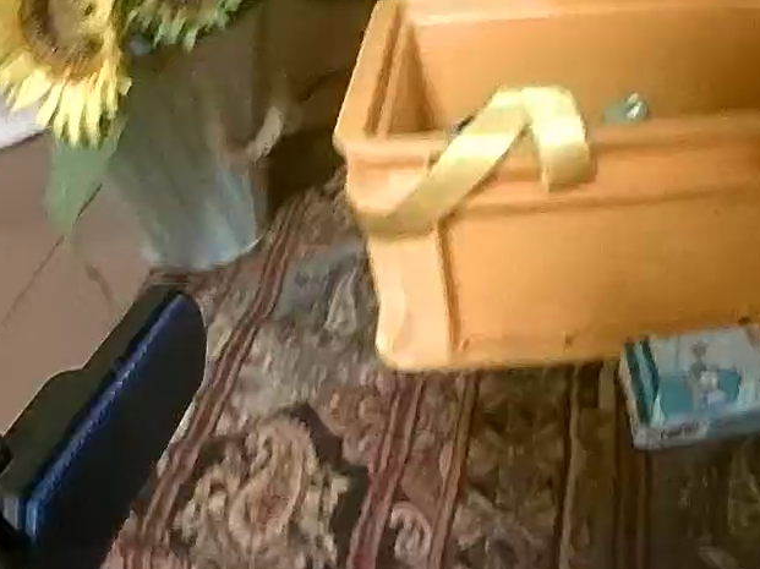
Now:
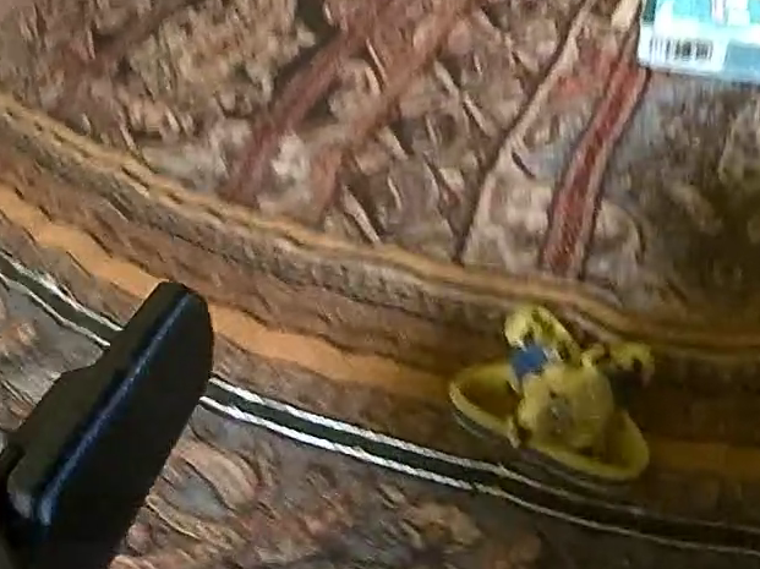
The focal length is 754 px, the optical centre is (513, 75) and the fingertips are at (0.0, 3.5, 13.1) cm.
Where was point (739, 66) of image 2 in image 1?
[721, 430]
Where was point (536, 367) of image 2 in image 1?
out of view
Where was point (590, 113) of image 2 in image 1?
[614, 506]
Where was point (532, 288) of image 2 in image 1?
out of view
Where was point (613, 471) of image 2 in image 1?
out of view
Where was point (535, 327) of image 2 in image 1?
out of view
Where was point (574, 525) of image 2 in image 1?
out of view
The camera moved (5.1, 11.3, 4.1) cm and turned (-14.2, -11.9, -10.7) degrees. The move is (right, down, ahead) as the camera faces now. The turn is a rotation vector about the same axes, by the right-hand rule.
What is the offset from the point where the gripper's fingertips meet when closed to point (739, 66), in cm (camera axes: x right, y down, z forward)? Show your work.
In image 1: (721, 430)
Lens distortion: too large to triangulate
Depth ≈ 28.6 cm
Right of the camera ≈ 8.9 cm
Down from the camera ≈ -0.3 cm
Offset = (right, down, depth) − fingertips = (8.9, -0.3, 28.6) − (0.0, 3.5, 13.1) = (8.9, -3.8, 15.5) cm
Is that point where the fingertips would close? no
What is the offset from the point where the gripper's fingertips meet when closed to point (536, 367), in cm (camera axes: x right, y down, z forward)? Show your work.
In image 1: out of view, so can't triangulate
Depth ≈ 18.3 cm
Right of the camera ≈ 0.6 cm
Down from the camera ≈ 7.5 cm
Offset = (right, down, depth) − fingertips = (0.6, 7.5, 18.3) − (0.0, 3.5, 13.1) = (0.6, 4.0, 5.2) cm
Is that point where the fingertips would close? no
